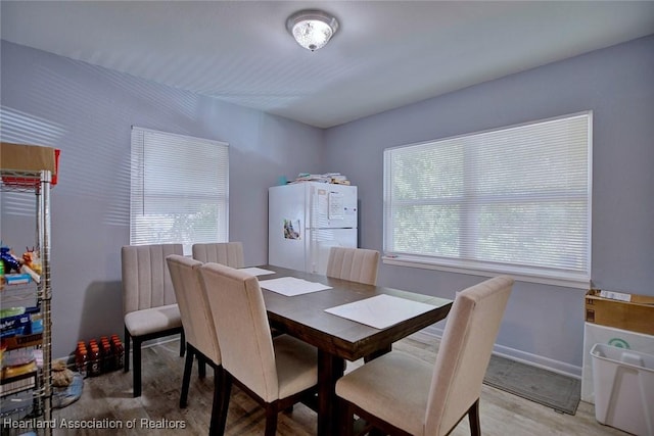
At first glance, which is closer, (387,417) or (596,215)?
(387,417)

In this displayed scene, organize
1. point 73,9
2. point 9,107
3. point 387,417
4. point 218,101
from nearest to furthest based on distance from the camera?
point 387,417 < point 73,9 < point 9,107 < point 218,101

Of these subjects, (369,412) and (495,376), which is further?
(495,376)

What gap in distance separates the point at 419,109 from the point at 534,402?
2722mm

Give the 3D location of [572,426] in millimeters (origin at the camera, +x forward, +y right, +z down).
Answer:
(1810, 1424, 1208)

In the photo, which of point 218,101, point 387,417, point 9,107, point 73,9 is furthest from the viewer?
point 218,101

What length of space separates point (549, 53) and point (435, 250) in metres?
1.90

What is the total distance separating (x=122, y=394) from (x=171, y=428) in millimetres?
579

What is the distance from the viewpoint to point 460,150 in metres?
3.04

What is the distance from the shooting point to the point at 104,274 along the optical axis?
8.62ft

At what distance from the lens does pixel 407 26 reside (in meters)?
2.02

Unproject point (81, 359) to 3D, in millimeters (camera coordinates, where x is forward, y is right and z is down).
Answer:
(2303, -1812, 1047)

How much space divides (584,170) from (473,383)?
6.69 feet

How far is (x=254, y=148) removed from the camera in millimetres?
3627

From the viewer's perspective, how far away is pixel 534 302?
8.40ft

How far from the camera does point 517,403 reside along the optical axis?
2.03 m

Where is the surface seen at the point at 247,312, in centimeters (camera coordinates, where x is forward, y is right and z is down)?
(128, -32, 39)

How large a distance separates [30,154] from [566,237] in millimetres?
3337

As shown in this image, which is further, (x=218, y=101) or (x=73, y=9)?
(x=218, y=101)

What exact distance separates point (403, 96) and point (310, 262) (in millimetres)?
1968

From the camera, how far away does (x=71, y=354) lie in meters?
2.46

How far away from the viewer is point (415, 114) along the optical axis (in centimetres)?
337

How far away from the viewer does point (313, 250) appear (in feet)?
10.9
